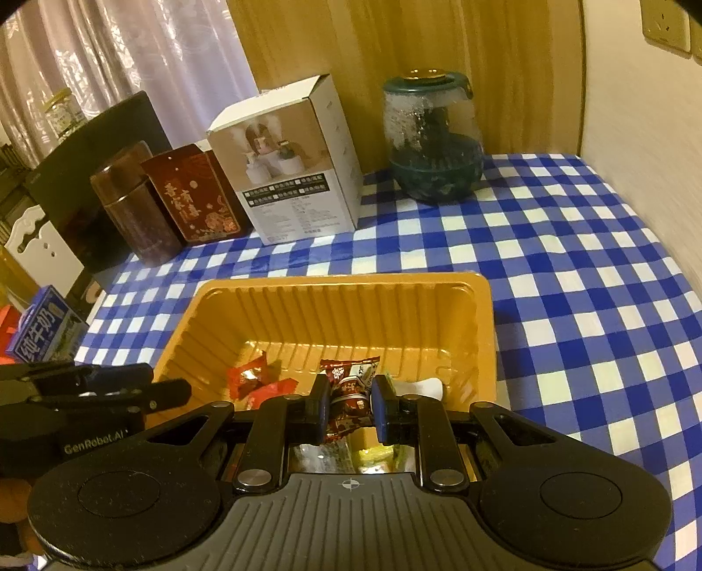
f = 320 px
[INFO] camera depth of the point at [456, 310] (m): 0.24
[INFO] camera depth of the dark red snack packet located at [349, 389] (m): 0.13
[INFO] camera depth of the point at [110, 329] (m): 0.41
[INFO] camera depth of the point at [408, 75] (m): 0.31
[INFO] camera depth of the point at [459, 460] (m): 0.06
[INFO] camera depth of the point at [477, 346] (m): 0.20
